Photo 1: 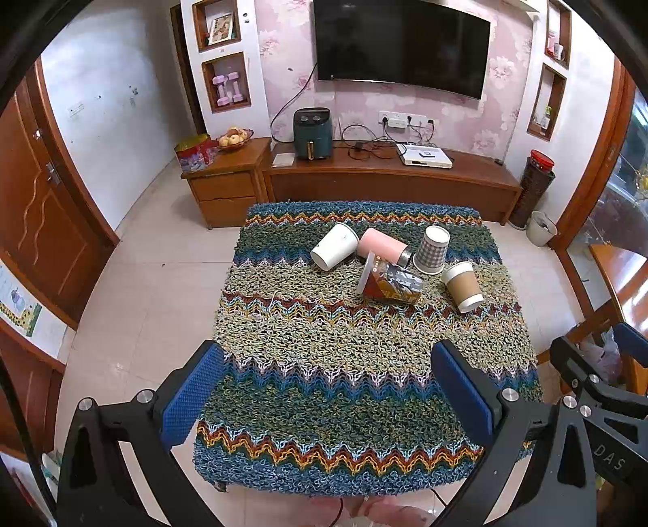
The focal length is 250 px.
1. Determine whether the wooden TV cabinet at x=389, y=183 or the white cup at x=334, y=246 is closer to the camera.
the white cup
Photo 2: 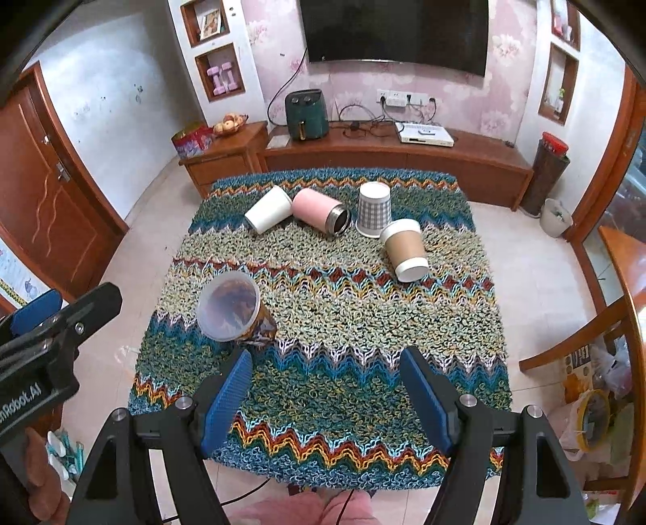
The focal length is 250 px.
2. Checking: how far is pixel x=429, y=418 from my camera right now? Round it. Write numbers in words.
eight centimetres
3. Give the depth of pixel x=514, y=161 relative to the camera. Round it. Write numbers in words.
one hundred eleven centimetres
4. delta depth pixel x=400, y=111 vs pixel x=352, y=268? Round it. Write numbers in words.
eighty-eight centimetres
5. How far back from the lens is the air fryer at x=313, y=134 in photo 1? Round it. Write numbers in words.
one hundred twenty-four centimetres
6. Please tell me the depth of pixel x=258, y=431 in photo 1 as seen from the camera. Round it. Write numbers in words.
thirty-three centimetres
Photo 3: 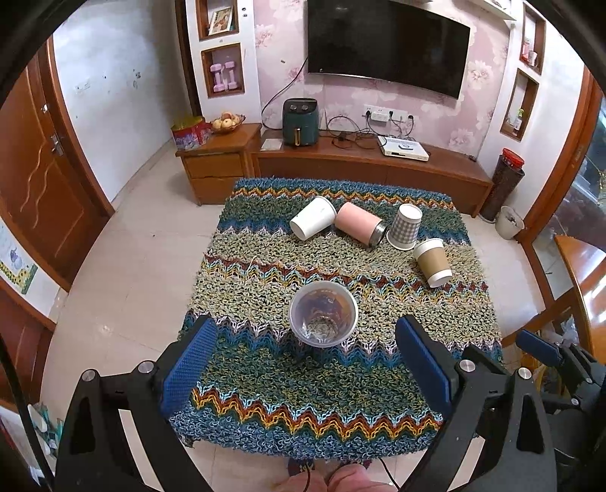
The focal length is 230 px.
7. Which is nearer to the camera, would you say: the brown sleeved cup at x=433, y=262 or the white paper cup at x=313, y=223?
the brown sleeved cup
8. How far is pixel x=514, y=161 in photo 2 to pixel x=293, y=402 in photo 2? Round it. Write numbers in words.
one hundred seventy-five centimetres
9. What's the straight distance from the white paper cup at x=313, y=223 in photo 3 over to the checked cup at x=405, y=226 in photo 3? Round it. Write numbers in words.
twenty centimetres
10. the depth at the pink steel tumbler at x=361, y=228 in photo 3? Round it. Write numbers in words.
forty-seven centimetres
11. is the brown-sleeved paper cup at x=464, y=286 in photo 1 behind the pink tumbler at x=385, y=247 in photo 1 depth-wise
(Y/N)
N
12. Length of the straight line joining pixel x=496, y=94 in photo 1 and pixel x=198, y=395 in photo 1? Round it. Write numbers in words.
two hundred six centimetres
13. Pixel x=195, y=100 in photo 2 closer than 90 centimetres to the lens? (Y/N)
N
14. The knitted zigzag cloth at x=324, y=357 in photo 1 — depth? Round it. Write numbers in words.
forty-one centimetres
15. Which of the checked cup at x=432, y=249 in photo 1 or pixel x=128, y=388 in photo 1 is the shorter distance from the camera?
the checked cup at x=432, y=249 in photo 1
